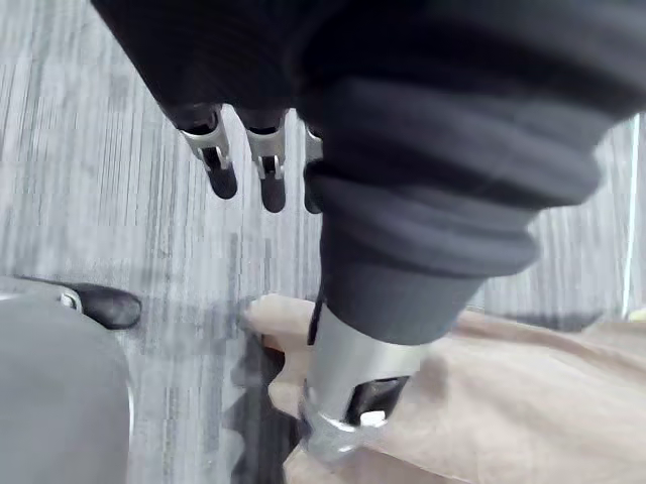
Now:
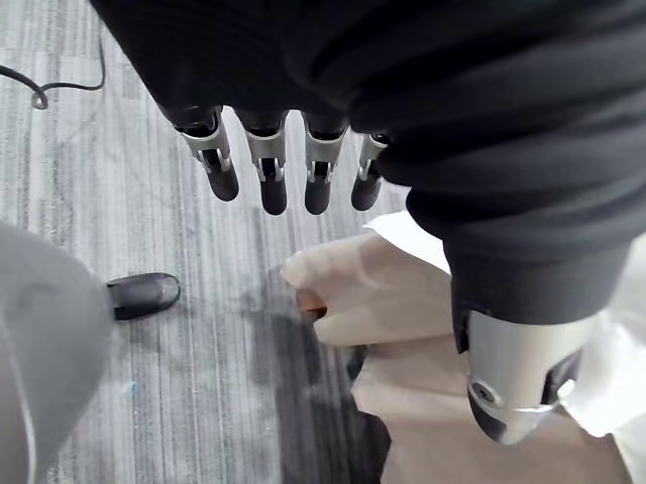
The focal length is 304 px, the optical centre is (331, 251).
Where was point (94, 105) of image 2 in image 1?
[75, 115]
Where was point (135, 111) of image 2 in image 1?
[119, 123]
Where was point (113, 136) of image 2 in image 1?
[92, 147]
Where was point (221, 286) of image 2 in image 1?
[186, 312]
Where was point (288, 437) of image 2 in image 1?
[235, 468]
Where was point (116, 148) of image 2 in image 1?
[94, 160]
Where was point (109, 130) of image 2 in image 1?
[89, 140]
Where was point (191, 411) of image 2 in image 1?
[140, 436]
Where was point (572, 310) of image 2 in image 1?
on the gripper
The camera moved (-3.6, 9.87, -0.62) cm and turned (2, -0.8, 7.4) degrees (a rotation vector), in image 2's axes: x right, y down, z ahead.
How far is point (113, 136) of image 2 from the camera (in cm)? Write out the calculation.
Match in image 1: (92, 147)
Lens distortion: small
With the camera's turn undone = (92, 147) rotated by (-2, 0.8, -7.4) degrees = (91, 190)
Shift in y = 190 - 136 = 54 px
Pixels from centre = 190 - 251 = -61 px
Depth = (focal length × move down - pixels from centre × move ahead) / shift = (304 × 9.87 - (-61) × (-0.62)) / 54 = (3000.48 - 37.82) / 54 = 2962.66 / 54 = 54.9 cm
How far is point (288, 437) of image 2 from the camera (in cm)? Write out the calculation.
Match in image 1: (235, 468)
Lens distortion: small
With the camera's turn undone = (235, 468) rotated by (-2, 0.8, -7.4) degrees = (267, 494)
Shift in y = 494 - 437 = 57 px
Pixels from centre = 494 - 251 = 243 px
Depth = (focal length × move down - pixels from centre × move ahead) / shift = (304 × 9.87 - 243 × (-0.62)) / 57 = (3000.48 - (-150.66)) / 57 = 3151.14 / 57 = 55.3 cm
